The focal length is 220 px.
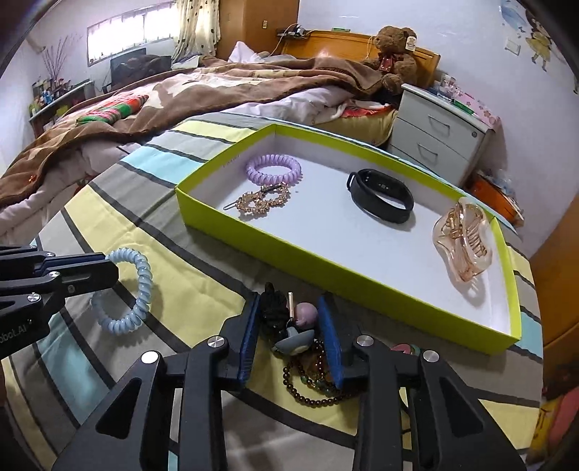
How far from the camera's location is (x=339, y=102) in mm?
730

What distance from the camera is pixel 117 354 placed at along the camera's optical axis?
9.4 cm

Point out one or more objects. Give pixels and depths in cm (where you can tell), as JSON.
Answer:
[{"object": "bead bracelet", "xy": [308, 388]}, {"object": "striped cloth", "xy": [196, 269], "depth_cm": 14.0}, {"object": "blue coil band", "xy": [143, 286]}, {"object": "green tray", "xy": [325, 253]}, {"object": "spotted curtain", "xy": [197, 25]}]

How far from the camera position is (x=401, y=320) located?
4.85 inches

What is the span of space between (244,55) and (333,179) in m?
1.92

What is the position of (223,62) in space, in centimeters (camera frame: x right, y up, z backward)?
(-53.5, 149.8, -133.5)

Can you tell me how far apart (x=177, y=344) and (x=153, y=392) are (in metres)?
0.06

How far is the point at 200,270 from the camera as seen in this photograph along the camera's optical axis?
140 mm

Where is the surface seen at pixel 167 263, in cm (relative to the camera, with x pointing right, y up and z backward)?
(-8.4, -1.4, -14.0)

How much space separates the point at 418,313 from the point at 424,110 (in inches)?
36.75

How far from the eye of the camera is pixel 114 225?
0.16 m

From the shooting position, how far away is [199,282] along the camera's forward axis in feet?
0.44

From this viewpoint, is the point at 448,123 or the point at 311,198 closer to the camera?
the point at 311,198

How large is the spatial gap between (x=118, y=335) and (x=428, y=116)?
1.05 m

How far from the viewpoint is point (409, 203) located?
0.19 meters

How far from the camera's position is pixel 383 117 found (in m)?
0.80

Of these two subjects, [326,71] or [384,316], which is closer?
[384,316]

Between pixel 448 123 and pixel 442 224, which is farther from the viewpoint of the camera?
pixel 448 123
